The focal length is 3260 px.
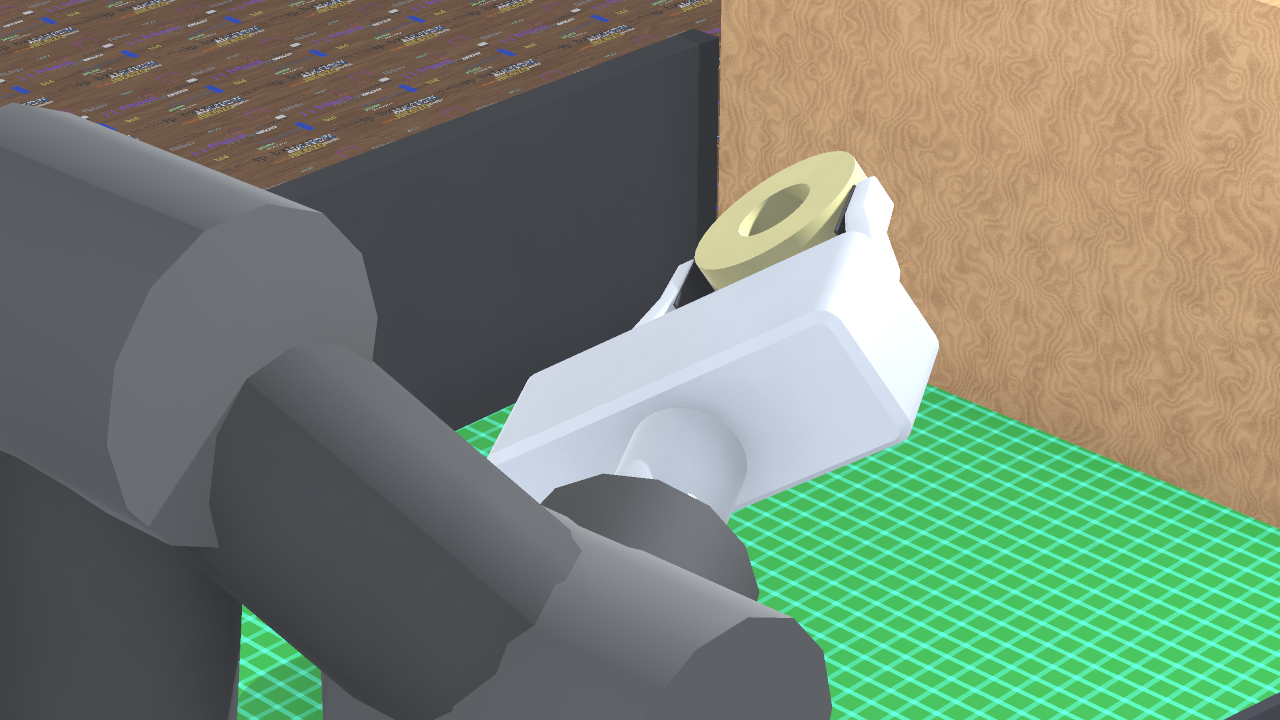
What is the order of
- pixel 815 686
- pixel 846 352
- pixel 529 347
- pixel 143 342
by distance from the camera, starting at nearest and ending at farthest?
pixel 143 342 < pixel 815 686 < pixel 846 352 < pixel 529 347

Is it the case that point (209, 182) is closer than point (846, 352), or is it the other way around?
point (209, 182)

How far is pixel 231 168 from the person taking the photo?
4003mm

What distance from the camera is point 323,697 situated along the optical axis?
1.48m

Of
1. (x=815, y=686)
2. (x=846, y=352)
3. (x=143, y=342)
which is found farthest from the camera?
(x=846, y=352)

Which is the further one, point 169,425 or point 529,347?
point 529,347

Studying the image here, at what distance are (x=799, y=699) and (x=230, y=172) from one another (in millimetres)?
3075

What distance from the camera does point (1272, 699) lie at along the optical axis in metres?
1.48

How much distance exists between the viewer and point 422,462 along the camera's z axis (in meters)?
0.96

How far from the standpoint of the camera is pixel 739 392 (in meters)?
1.09

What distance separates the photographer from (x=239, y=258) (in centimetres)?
92.9

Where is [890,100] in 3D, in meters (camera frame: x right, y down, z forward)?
(0.135, -0.140, 1.754)

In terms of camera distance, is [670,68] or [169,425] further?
[670,68]

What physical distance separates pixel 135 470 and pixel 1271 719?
2.327 ft

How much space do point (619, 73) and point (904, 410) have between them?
2.465 feet

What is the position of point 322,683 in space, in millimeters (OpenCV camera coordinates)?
(-144, 146, 1477)

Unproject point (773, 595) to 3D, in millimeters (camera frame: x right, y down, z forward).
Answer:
(66, 116, 1601)

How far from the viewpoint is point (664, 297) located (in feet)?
4.04

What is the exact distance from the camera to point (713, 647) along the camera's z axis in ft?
3.08

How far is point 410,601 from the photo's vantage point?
3.122 feet

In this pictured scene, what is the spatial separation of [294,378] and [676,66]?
0.91m

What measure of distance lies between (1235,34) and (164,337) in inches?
31.52

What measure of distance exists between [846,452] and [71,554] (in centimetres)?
27.3
